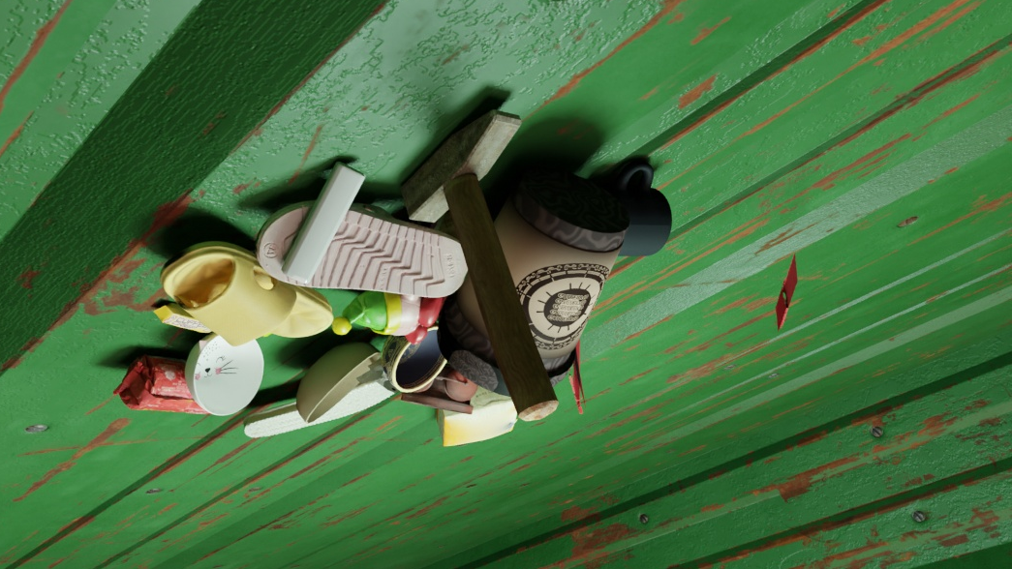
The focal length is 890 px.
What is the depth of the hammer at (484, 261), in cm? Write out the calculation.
Edges: (485, 112), (524, 421)
Real span across the line of sight ≈ 30.0 cm
Span in the image = √((524 - 485)² + (421 - 112)²) = 311 px
Depth = focal length · real span / span in the image = 890 · 30.0 / 311 = 85.9 cm
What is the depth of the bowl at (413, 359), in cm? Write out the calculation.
Edges: (383, 371), (446, 359)
Real span across the line of sight ≈ 9.4 cm
Span in the image = √((446 - 383)² + (371 - 359)²) = 64 px
Depth = focal length · real span / span in the image = 890 · 9.4 / 64 = 130.7 cm
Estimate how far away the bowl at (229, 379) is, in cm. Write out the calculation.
Edges: (220, 335), (220, 416)
Real span across the line of sight ≈ 10.7 cm
Span in the image = 416 - 335 = 81 px
Depth = focal length · real span / span in the image = 890 · 10.7 / 81 = 117.6 cm
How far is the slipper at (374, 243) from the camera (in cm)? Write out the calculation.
Edges: (257, 239), (464, 258)
Real span across the line of sight ≈ 22.9 cm
Span in the image = √((464 - 257)² + (258 - 239)²) = 208 px
Depth = focal length · real span / span in the image = 890 · 22.9 / 208 = 98.0 cm
